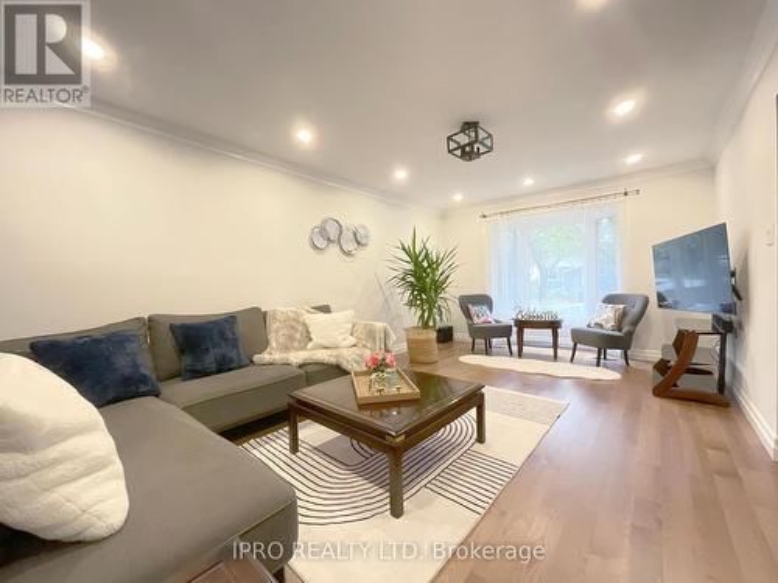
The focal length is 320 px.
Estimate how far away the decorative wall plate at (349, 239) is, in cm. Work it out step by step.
Opposite edges: (343, 226), (351, 256)
Actual size: about 42.0 cm
Size in pixels = sqrt((351 - 343)^2 + (256 - 226)^2) = 31 px
Depth = focal length * actual size / size in pixels = 320 * 42.0 / 31 = 433.5 cm
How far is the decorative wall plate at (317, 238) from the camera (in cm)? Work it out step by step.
Opposite edges: (311, 229), (324, 250)
Actual size: about 31.0 cm
Size in pixels = sqrt((324 - 311)^2 + (250 - 229)^2) = 25 px
Depth = focal length * actual size / size in pixels = 320 * 31.0 / 25 = 396.8 cm
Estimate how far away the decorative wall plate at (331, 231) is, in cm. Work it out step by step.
Opposite edges: (332, 217), (332, 242)
Actual size: about 32.9 cm
Size in pixels = 242 - 217 = 25 px
Depth = focal length * actual size / size in pixels = 320 * 32.9 / 25 = 421.1 cm
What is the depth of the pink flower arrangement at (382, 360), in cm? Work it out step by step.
Opposite edges: (365, 363), (396, 363)
Actual size: about 20.4 cm
Size in pixels = 396 - 365 = 31 px
Depth = focal length * actual size / size in pixels = 320 * 20.4 / 31 = 210.6 cm
